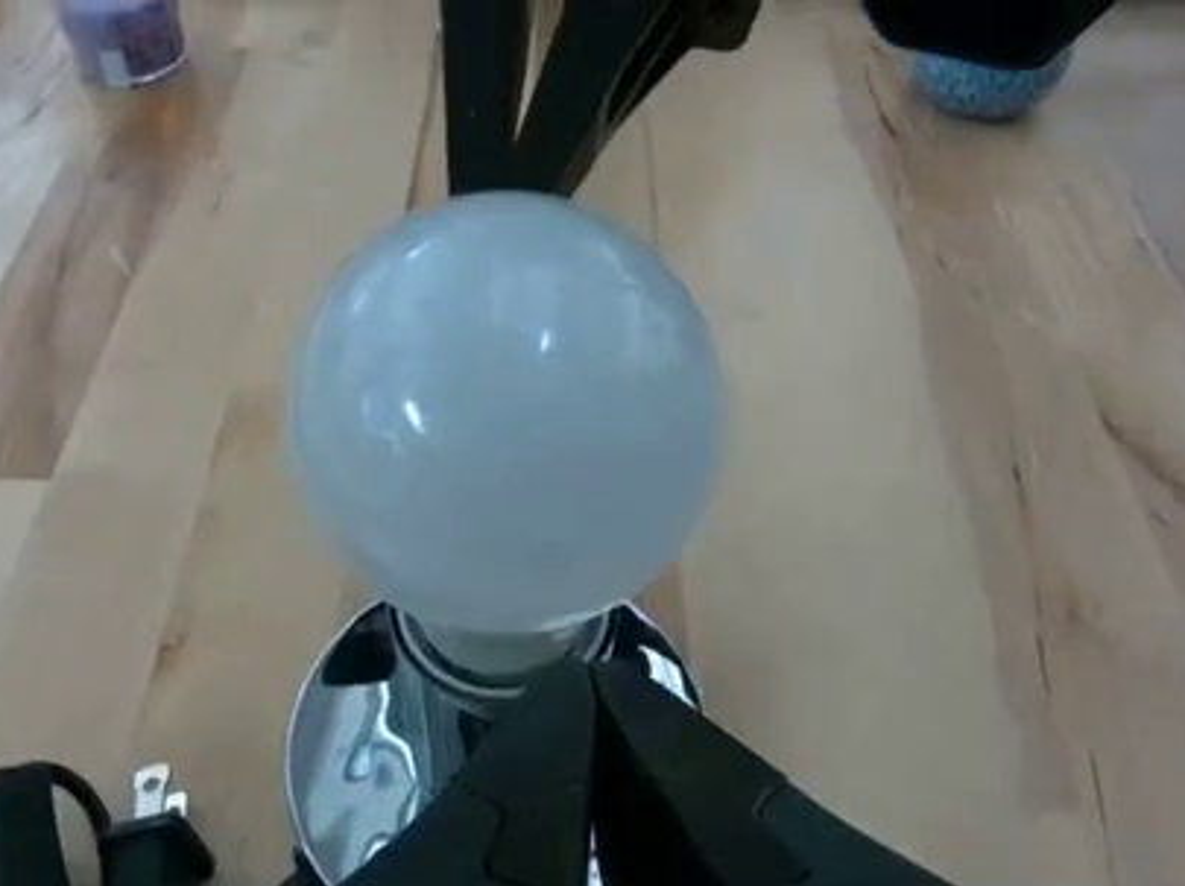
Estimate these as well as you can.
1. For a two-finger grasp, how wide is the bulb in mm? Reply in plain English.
Best guess: 60mm.
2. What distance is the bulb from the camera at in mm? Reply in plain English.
Close to 119mm.
